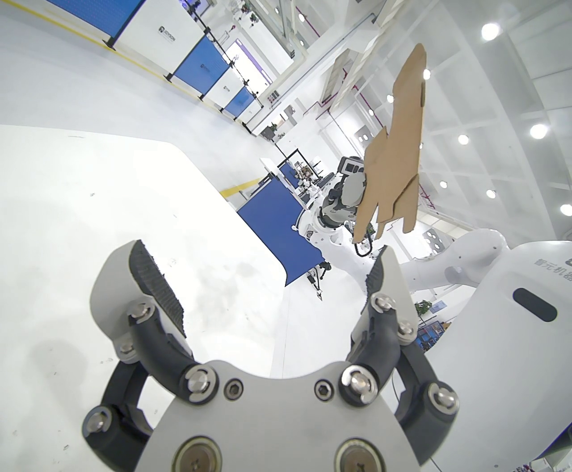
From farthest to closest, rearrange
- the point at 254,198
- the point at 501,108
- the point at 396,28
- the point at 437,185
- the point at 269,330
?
the point at 437,185 > the point at 396,28 > the point at 501,108 > the point at 254,198 > the point at 269,330

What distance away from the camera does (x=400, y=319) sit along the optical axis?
84mm

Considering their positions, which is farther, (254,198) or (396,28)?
(396,28)

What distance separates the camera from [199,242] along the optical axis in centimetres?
49.3

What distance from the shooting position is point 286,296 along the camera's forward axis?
231.6 centimetres

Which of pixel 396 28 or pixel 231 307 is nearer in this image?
pixel 231 307

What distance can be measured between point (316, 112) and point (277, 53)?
5.929 ft

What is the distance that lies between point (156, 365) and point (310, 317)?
2.60 m

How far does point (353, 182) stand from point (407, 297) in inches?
12.05

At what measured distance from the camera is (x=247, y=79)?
5.50m

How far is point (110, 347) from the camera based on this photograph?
23.1cm

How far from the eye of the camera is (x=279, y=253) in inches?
56.09

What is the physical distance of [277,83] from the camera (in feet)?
16.94

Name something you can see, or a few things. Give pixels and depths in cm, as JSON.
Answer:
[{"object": "carton", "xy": [395, 152], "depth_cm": 24.9}]

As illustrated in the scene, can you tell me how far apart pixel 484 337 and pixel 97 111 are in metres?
2.50

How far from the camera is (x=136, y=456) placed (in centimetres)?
5.3

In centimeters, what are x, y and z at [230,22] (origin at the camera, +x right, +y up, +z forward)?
(-111.6, 505.8, 461.1)

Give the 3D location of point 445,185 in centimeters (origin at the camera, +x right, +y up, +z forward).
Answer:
(428.8, 145.1, 532.8)
